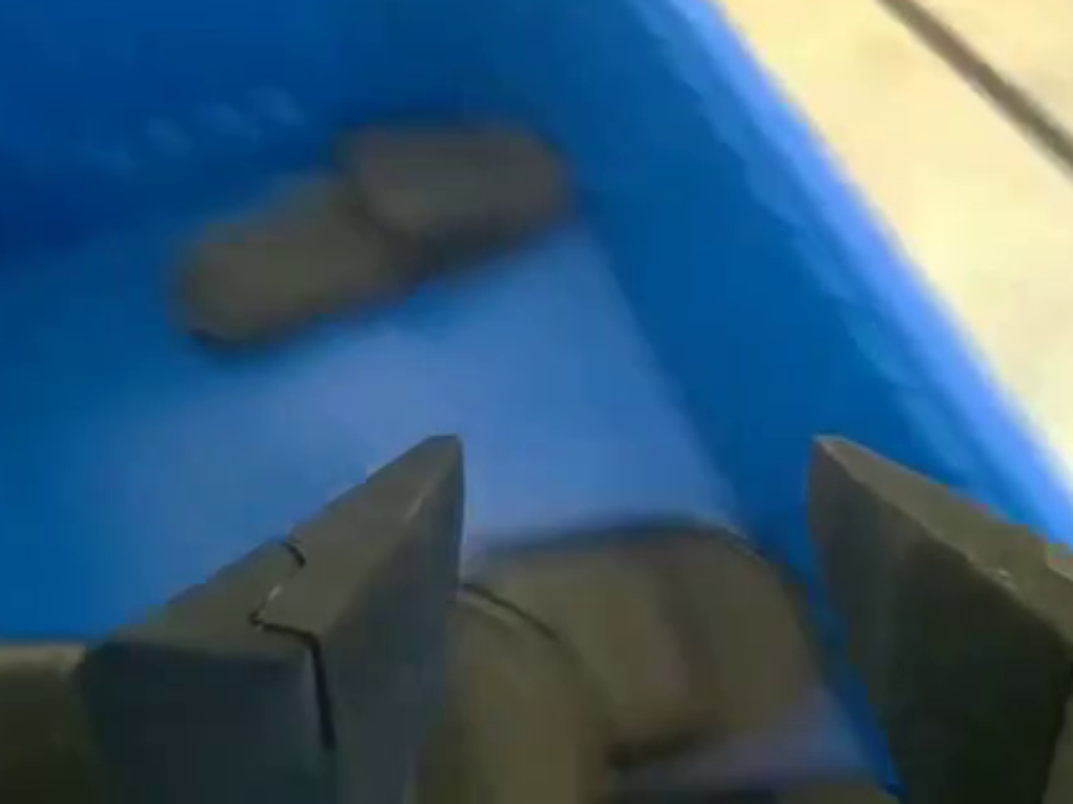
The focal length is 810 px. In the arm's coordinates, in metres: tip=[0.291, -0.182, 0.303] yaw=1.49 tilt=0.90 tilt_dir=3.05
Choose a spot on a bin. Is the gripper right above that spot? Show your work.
Bin: pixel (56, 73)
Where the gripper would land: (578, 711)
Error right in the picture ~ -0.260 m
Error up in the picture ~ 0.282 m
Picture right, in the arm's axes = (cos(yaw), sin(yaw)) = (cos(1.49), sin(1.49)) = (0.081, 0.997)
Picture up, in the arm's axes = (-sin(yaw), cos(yaw)) = (-0.997, 0.081)
Move = error right * picture right + error up * picture up = -0.260 * (0.081, 0.997) + 0.282 * (-0.997, 0.081) = (-0.302, -0.236) m
Target = tip + move = (0.291, -0.182) + (-0.302, -0.236) = (-0.011, -0.418) m
Distance to move = sqrt((-0.302)**2 + (-0.236)**2) = 0.383 m
Lined up (within 0.02 m)? 0.383 >= 0.02, so no
